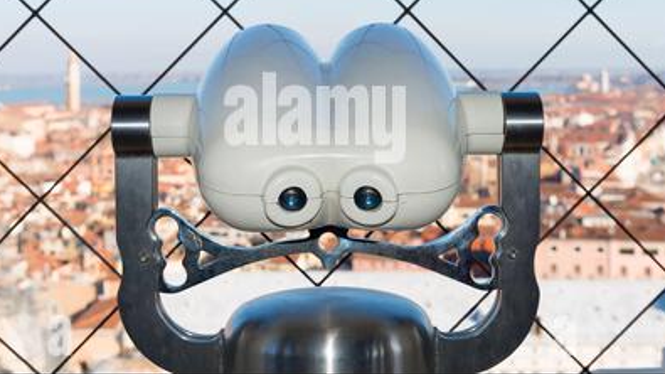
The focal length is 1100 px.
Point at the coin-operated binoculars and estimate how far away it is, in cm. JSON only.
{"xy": [322, 189], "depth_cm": 97.0}
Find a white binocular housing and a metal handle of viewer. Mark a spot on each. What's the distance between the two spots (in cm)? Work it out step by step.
White binocular housing: at (329, 132), depth ~ 96.6 cm
Metal handle of viewer: at (212, 347), depth ~ 105.4 cm
Gap in the image plane ~ 23.4 cm
Depth gap = 105.4 - 96.6 = 8.8 cm
Straight-line distance = sqrt(gap in the image plane**2 + depth gap**2) = sqrt(23.4**2 + 8.8**2) = 25.0 cm
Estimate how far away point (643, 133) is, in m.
1.54
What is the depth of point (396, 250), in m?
1.08
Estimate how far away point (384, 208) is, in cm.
97.0
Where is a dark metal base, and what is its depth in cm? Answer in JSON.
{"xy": [329, 334], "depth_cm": 98.8}
